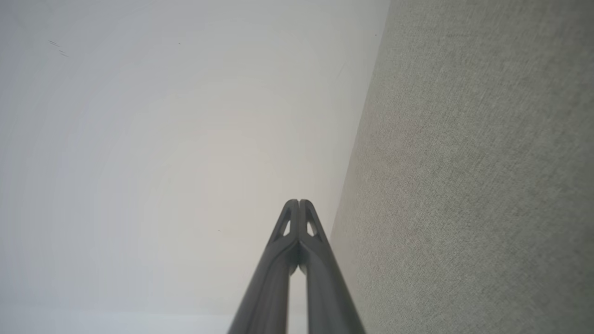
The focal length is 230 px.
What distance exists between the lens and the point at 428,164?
17.8 cm

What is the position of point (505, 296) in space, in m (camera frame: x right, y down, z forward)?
(0.111, 0.060, 0.118)

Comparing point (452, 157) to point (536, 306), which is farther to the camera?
point (452, 157)

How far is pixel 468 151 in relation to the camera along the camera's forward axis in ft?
0.469

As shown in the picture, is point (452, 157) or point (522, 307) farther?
point (452, 157)

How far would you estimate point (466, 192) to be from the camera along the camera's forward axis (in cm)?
14.4

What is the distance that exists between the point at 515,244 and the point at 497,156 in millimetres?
48

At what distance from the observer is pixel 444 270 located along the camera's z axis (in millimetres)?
158

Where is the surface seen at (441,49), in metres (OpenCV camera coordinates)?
(0.110, -0.103, 0.172)

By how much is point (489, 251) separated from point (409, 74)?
0.164m

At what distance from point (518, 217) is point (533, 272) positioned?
0.027m

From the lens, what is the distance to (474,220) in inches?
5.43

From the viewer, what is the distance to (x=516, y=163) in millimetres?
116

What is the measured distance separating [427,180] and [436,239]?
0.045 metres

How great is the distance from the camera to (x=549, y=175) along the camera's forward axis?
0.101 metres

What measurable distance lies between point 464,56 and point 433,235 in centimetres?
12.6

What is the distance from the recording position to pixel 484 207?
0.132m

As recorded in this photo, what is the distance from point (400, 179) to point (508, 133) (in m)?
0.098

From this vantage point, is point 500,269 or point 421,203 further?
point 421,203

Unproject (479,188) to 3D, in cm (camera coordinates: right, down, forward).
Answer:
(10.9, 0.2, 13.6)

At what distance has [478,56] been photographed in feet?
0.460
